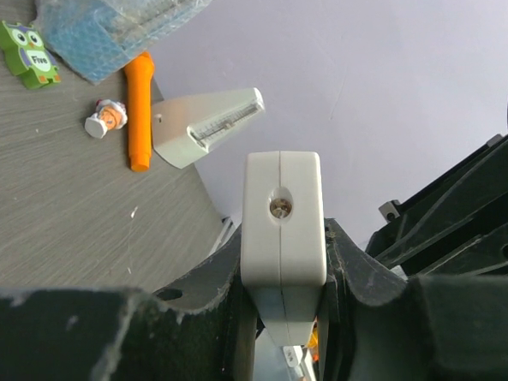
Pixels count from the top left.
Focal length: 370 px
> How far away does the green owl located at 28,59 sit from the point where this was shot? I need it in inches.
15.7
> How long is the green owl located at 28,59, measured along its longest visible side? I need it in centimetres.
7.1
